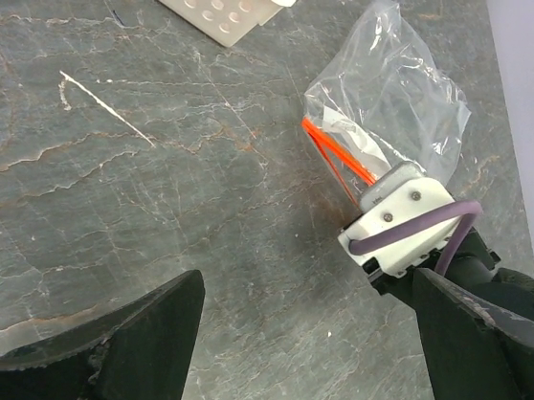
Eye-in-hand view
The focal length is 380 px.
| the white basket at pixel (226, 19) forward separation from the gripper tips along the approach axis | 22.3 cm |
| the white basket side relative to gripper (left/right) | left |
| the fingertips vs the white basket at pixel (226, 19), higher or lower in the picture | lower |
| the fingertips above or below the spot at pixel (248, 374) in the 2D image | above |
